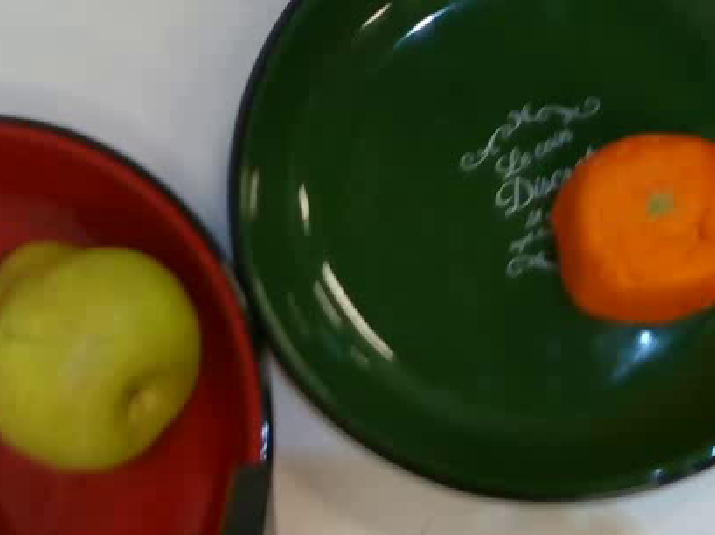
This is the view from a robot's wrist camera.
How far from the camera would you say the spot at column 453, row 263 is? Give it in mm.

It's 397 mm away.

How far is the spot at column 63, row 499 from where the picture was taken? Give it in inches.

Its depth is about 15.7 in.

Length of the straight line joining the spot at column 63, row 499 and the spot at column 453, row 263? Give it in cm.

It comes to 17.4 cm.

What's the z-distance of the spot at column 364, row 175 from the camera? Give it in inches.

16.0 in from the camera.

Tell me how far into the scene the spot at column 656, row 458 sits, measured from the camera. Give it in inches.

It's roughly 13.9 in from the lens.

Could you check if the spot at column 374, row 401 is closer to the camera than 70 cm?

yes

